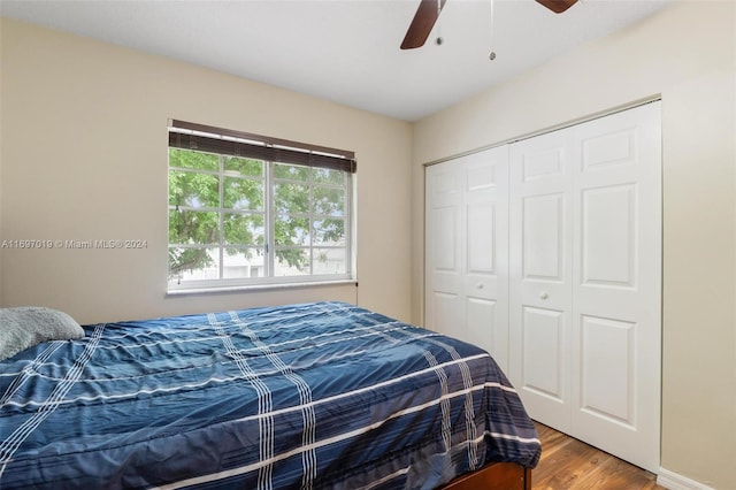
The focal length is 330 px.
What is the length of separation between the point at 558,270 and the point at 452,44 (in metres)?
1.61

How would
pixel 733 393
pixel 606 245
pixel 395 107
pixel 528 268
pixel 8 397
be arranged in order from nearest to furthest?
pixel 8 397, pixel 733 393, pixel 606 245, pixel 528 268, pixel 395 107

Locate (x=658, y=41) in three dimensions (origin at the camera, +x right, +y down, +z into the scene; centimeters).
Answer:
(155, -108, 178)

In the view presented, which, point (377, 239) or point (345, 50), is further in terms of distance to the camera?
point (377, 239)

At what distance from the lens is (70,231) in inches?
77.1

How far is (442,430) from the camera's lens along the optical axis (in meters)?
1.21

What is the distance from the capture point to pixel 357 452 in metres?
1.03

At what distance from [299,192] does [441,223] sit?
4.28 feet

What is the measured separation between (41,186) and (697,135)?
137 inches

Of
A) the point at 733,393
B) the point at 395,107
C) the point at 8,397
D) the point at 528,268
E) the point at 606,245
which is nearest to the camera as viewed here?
the point at 8,397

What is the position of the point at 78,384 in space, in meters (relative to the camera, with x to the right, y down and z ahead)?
(-0.91, 0.44, 1.05)

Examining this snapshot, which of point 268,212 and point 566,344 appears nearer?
point 566,344

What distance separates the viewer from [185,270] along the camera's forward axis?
2.40 metres

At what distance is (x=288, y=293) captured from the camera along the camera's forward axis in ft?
8.79

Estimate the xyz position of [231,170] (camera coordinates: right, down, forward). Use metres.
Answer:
(-1.05, -0.57, 2.57)

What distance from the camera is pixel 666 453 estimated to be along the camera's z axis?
173 cm

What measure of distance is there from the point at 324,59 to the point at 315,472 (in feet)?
7.49

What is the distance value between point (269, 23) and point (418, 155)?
5.94 ft

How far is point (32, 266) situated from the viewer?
188 cm

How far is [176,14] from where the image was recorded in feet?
5.93

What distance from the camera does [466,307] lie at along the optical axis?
2852 millimetres

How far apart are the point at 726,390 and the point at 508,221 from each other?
1.43 meters
